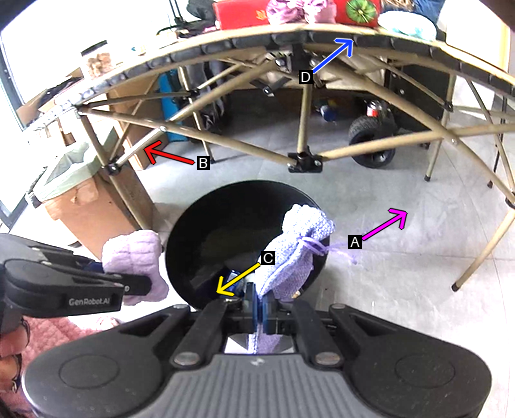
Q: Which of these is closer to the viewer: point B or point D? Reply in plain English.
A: Measured from the camera, the closer of point B and point D is point D.
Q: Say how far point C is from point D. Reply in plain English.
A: Straight-line distance, point C to point D: 45.3 cm.
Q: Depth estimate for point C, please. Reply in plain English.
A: Measured from the camera, point C is 46.5 cm away.
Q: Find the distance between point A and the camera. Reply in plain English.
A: The z-distance from the camera to point A is 62.0 cm.
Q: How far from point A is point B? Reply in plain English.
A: Going straight from point B to point A covers 105.2 cm.
